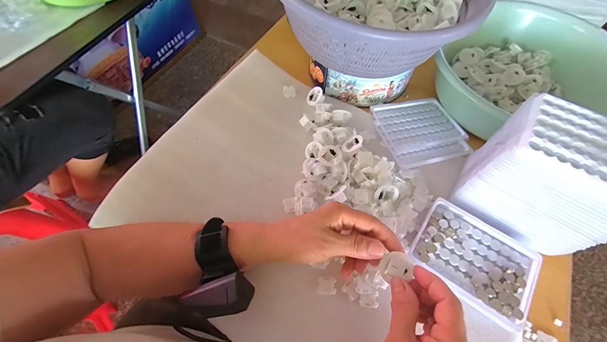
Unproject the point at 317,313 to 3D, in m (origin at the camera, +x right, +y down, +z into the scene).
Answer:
(0.016, 0.162, 0.301)

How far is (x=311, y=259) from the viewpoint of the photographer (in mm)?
269

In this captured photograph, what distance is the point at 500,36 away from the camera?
0.502m

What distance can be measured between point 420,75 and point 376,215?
0.336m

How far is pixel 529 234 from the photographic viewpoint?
318 mm

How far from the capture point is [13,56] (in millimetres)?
542

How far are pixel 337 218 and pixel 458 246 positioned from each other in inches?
6.50

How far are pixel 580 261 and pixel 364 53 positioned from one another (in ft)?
4.298

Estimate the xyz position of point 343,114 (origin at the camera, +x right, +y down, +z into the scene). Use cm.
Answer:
(6.3, -8.9, 41.5)

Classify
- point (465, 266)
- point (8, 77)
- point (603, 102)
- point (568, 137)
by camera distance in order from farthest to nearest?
point (8, 77)
point (603, 102)
point (465, 266)
point (568, 137)

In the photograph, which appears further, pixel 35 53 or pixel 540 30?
pixel 35 53

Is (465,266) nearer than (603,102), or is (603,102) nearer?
(465,266)

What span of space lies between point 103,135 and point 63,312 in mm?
702

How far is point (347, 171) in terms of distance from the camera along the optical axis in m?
0.365

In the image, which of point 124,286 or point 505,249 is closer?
point 124,286

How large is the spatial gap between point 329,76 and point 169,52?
54.02 inches

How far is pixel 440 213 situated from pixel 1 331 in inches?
16.84

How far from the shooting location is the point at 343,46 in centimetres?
32.6

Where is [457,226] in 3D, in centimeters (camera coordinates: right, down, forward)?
(19.0, 6.8, 32.7)

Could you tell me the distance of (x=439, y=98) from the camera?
45.5 centimetres

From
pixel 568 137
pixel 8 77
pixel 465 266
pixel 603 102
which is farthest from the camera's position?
pixel 8 77

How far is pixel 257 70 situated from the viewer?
1.481 feet

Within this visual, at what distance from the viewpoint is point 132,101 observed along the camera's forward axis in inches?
33.10
